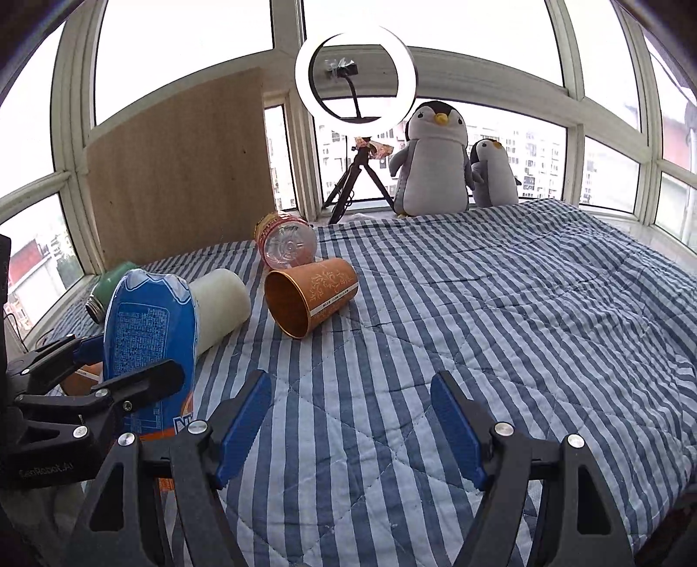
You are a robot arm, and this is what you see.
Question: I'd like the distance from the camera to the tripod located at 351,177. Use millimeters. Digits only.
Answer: 512

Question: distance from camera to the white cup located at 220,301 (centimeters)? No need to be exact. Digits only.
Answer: 25

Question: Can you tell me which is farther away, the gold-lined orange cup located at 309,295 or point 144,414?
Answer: gold-lined orange cup located at 309,295

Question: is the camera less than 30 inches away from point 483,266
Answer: Yes

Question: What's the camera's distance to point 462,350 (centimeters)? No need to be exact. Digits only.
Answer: 23

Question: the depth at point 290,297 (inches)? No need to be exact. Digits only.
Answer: 11

